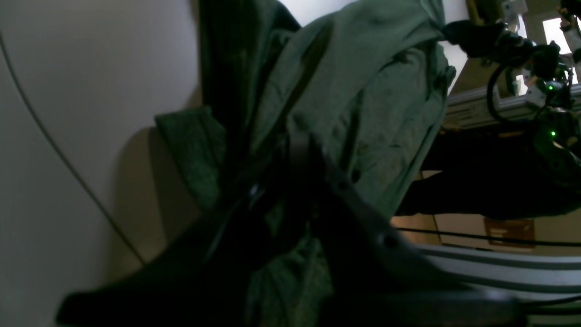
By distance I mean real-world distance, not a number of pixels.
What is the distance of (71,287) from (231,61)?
0.134 m

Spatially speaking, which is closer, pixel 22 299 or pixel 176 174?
pixel 22 299

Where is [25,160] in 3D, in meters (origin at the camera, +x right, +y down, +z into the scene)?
(-0.105, -0.002, 0.094)

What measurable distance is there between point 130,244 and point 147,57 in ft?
0.308

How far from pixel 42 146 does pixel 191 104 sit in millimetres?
67

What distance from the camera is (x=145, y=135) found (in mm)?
124

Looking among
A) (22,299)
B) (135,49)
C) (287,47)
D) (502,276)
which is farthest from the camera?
(502,276)

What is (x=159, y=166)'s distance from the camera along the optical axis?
12.7cm

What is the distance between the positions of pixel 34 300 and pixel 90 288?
0.017m

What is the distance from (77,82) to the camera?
4.20 inches

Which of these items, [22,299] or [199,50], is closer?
[22,299]

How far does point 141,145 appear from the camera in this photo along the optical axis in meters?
0.122

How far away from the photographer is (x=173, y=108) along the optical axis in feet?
0.440

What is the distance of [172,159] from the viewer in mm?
131

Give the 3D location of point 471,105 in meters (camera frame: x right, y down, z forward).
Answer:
(0.607, -0.209, 0.844)

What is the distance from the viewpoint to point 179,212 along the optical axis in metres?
0.132

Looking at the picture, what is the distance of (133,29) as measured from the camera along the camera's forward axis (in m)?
0.124

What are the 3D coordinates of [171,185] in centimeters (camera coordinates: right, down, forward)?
(-6.6, 1.1, 13.1)

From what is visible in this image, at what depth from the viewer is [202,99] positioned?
0.478 ft

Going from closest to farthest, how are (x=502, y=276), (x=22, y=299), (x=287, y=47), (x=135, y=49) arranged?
(x=22, y=299)
(x=135, y=49)
(x=287, y=47)
(x=502, y=276)

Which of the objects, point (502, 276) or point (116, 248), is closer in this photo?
point (116, 248)

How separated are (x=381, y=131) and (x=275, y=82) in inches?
6.53

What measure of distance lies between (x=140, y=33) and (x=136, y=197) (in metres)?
0.084
